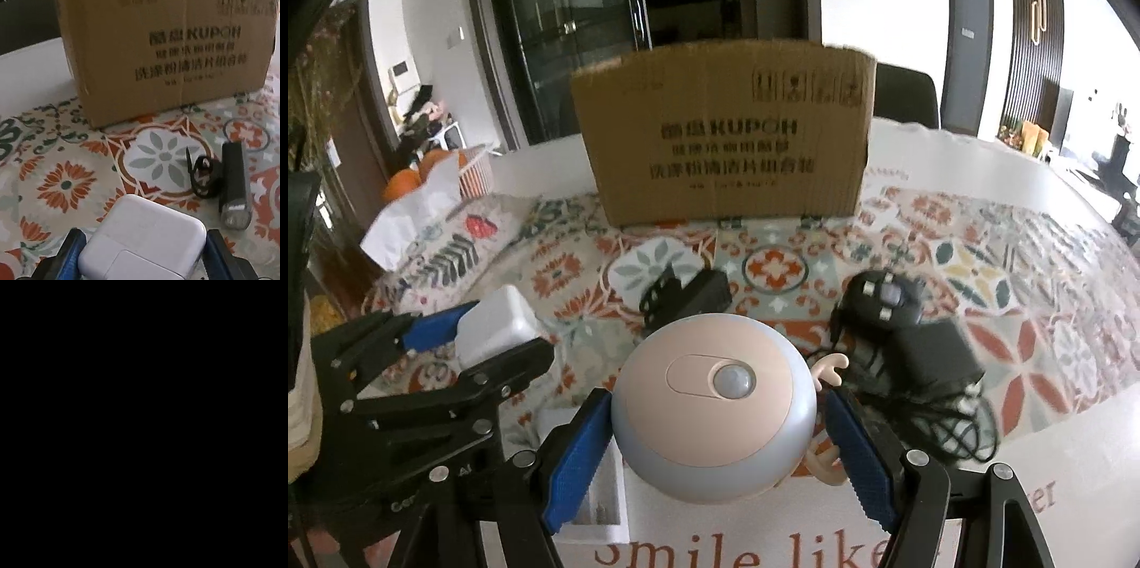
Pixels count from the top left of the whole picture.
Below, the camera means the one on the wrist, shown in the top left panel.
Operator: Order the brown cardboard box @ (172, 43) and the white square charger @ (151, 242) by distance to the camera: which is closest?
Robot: white square charger
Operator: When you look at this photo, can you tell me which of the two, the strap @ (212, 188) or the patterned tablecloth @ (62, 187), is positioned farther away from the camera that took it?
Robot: patterned tablecloth
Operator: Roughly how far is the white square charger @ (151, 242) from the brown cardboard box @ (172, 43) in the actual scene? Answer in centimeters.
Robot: 19.2
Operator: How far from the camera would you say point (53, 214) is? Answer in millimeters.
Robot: 197
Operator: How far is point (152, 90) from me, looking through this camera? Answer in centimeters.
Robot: 26.1
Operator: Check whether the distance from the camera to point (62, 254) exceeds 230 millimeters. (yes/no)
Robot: No.
